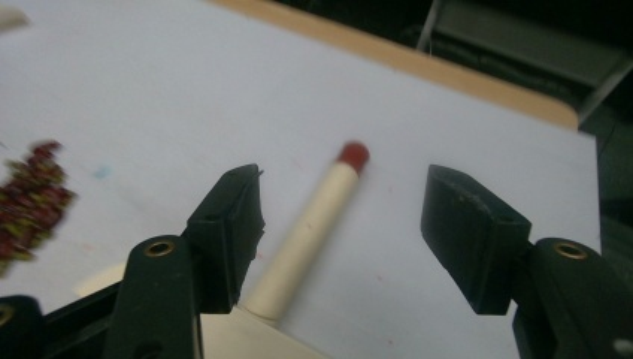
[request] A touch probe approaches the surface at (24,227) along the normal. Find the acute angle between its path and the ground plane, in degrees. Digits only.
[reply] 85
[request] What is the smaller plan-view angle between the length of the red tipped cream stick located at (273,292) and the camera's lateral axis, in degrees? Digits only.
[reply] 64
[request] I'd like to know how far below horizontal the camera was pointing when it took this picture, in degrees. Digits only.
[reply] 49
